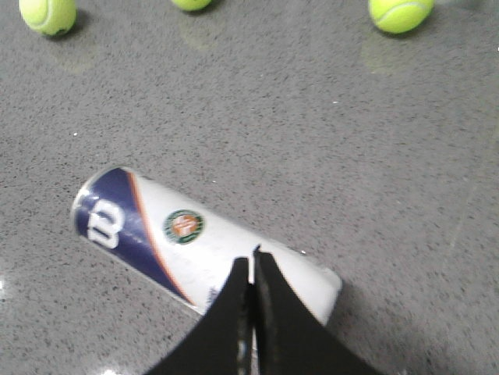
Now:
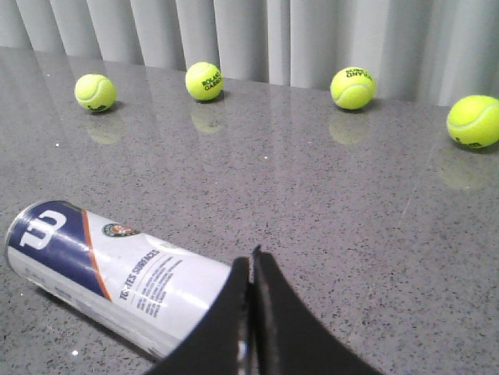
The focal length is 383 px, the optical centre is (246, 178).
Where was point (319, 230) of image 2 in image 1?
[345, 275]
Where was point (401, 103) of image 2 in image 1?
[466, 17]
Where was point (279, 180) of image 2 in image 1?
[295, 178]
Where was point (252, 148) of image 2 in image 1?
[260, 113]
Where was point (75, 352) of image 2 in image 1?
out of view
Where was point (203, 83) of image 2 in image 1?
out of view
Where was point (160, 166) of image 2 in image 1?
[145, 147]
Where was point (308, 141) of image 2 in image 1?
[334, 99]
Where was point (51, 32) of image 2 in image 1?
out of view
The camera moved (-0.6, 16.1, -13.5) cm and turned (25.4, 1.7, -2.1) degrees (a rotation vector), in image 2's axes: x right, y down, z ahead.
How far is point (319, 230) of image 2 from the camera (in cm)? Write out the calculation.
Match in image 1: (345, 275)
Lens distortion: small
Corrected for the turn = (345, 275) rotated by (-25.4, -1.7, 2.1) degrees = (349, 498)
Shift in y = 498 - 230 = 268 px
Pixels from centre = 498 - 178 = 320 px
Depth = (focal length * move down - pixels from centre * move ahead) / shift = (383 * 16.1 - 320 * (-13.5)) / 268 = (6166.3 - (-4320)) / 268 = 10486.3 / 268 = 39.1 cm
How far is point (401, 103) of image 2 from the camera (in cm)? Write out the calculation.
Match in image 1: (466, 17)
Lens distortion: small
Corrected for the turn = (466, 17) rotated by (-25.4, -1.7, 2.1) degrees = (438, 203)
Shift in y = 203 - 103 = 100 px
Pixels from centre = 203 - 178 = 25 px
Depth = (focal length * move down - pixels from centre * move ahead) / shift = (383 * 16.1 - 25 * (-13.5)) / 100 = (6166.3 - (-337.5)) / 100 = 6503.8 / 100 = 65.0 cm
